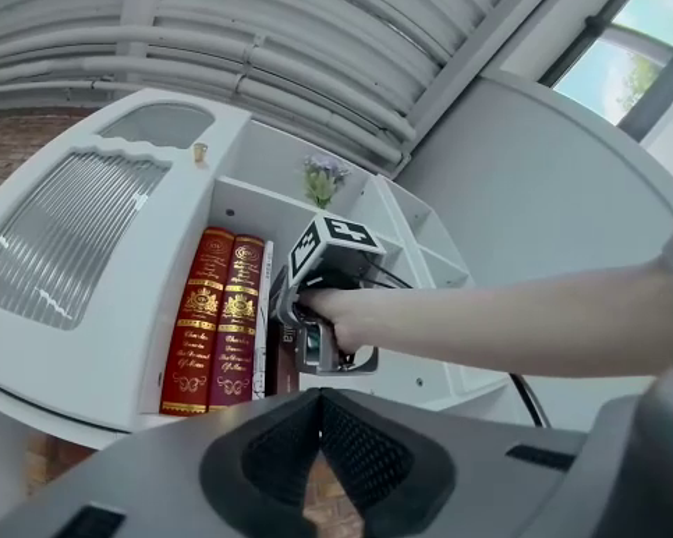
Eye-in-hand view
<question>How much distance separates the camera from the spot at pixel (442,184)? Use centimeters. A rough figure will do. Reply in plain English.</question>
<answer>About 112 cm from the camera.</answer>
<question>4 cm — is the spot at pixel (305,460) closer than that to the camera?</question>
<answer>no</answer>
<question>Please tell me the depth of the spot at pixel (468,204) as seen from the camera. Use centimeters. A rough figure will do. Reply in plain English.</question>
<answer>About 95 cm from the camera.</answer>
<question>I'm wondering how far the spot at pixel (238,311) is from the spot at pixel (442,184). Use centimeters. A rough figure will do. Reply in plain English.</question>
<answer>My estimate is 126 cm.</answer>
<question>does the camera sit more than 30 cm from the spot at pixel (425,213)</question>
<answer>yes</answer>
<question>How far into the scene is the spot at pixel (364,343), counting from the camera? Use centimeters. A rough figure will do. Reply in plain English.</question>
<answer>20 cm.</answer>
